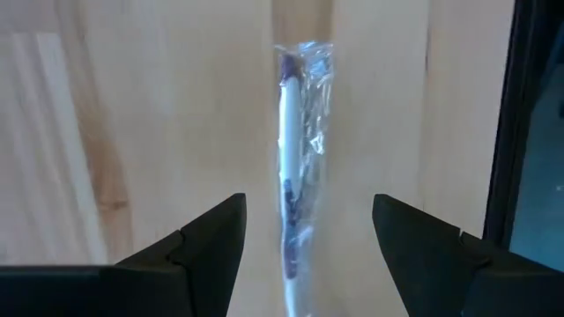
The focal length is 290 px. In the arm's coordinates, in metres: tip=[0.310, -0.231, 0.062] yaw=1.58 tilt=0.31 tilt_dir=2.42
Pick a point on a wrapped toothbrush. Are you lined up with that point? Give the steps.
Wrapped toothbrush: at (295, 186)
Going straight down, the gripper lands at: (285, 187)
Offset right in the image: about 0.005 m
Offset up in the image: about 0.001 m
Image right, in the arm's axes = (cos(yaw), sin(yaw)) = (cos(1.58), sin(1.58)) = (-0.009, 1.000)
Image up, in the arm's axes = (-sin(yaw), cos(yaw)) = (-1.000, -0.009)
Move = offset right * image right + offset up * image up = 0.005 * (-0.009, 1.000) + 0.001 * (-1.000, -0.009) = (-0.001, 0.005) m
Target = tip + move = (0.310, -0.231) + (-0.001, 0.005) = (0.309, -0.226) m
Length of the move = sqrt((-0.001)^2 + 0.005^2) = 0.005 m
Lined up (within 0.02 m)? 0.005 < 0.02, so yes
